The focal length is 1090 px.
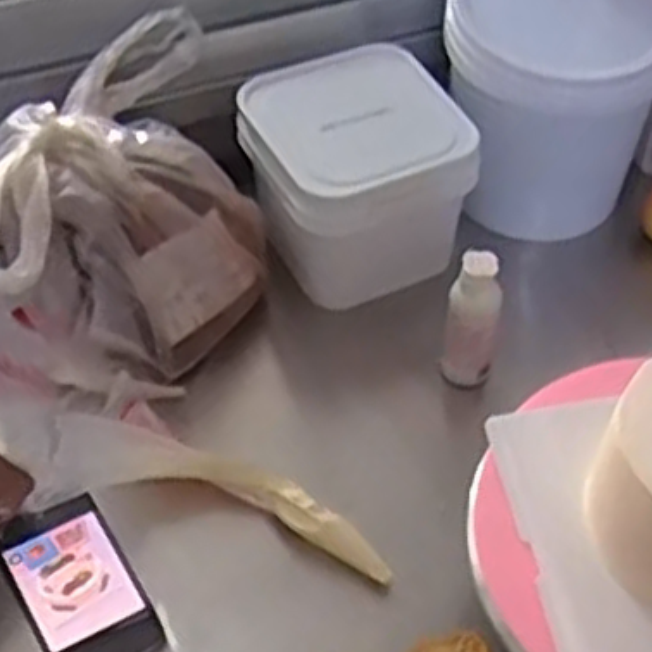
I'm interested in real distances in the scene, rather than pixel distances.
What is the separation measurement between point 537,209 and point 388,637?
43.9 cm

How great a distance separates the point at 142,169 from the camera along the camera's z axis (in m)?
0.857

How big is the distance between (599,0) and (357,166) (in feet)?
0.878

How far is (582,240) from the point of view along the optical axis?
3.372 feet

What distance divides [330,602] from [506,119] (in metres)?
0.433

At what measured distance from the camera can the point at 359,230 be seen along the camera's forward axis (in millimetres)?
920

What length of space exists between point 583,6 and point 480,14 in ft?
0.326

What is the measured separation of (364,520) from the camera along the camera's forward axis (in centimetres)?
83.1

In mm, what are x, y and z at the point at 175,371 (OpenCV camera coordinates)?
(-120, 39, 894)

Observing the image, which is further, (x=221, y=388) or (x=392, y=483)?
(x=221, y=388)

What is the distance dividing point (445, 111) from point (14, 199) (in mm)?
357

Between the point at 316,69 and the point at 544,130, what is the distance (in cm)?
19.9

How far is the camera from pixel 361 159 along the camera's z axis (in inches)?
35.96

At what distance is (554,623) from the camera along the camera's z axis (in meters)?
0.639

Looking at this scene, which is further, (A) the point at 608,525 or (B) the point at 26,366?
(B) the point at 26,366

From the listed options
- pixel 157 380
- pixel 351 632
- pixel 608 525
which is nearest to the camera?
pixel 608 525

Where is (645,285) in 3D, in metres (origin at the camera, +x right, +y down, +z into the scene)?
(0.294, -0.038, 0.985)

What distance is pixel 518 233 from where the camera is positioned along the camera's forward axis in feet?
3.410

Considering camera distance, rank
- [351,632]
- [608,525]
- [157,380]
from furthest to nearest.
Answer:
[157,380], [351,632], [608,525]

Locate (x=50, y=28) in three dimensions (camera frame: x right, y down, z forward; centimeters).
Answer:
(-25.4, -27.5, 110.4)

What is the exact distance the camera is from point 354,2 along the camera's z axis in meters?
1.071

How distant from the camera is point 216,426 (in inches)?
37.07
